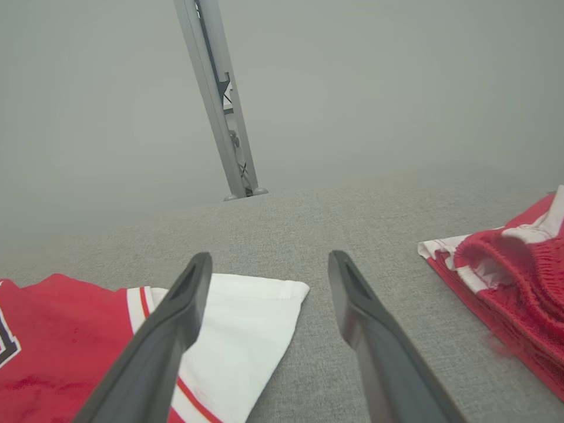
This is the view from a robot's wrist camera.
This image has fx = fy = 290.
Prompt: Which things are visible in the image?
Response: Red and white fabric items, gripper fingers, a metal post, a grey surface

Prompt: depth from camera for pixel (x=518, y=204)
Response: 30.7cm

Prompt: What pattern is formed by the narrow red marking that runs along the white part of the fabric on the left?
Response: Stripe

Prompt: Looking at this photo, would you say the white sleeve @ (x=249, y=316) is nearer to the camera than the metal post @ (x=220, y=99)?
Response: yes

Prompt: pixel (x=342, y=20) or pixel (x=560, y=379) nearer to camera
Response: pixel (x=560, y=379)

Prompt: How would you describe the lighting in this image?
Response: Soft and diffuse

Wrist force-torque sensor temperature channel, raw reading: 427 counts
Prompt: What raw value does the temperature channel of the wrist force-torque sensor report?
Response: 427 counts

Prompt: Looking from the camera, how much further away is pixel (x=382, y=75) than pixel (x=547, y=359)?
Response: 45.5cm

